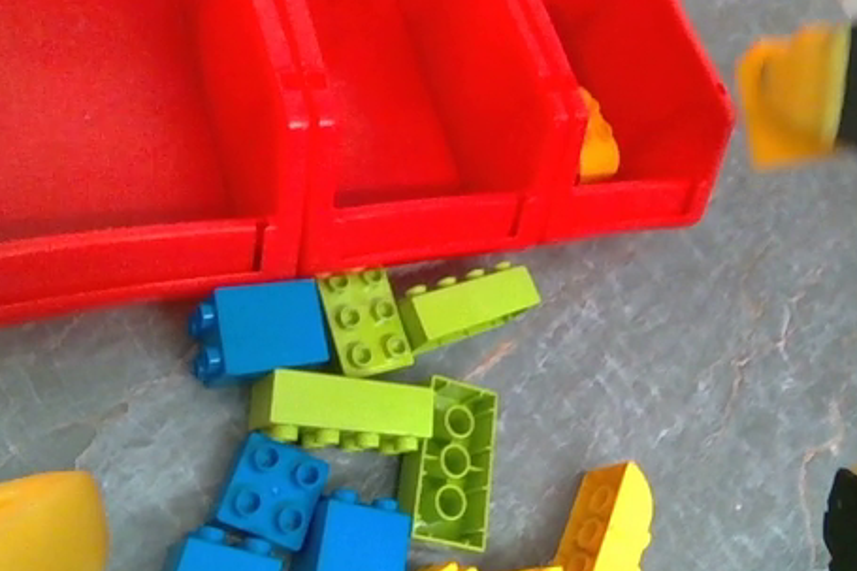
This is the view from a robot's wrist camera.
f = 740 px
Compute the x-y correction (end-effector frame, no approach) needed to point the gripper at the blue lego at (x=349, y=570). Give it in cm. Format: JSON Positive means right and up.
=> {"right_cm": -3.7, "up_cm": -13.8}
Please estimate the fingertips' distance from the lime green brick at (x=298, y=407). Give it in cm. Format: JSON
=> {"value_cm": 17.9}
In 3D, how far are the fingertips from the red tray at (x=193, y=59), in cm? Format: JSON
=> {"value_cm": 28.8}
How much more must the gripper move forward for its fingers to be level with the blue lego at (x=349, y=570), in cm? Format: JSON
=> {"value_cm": 10.4}
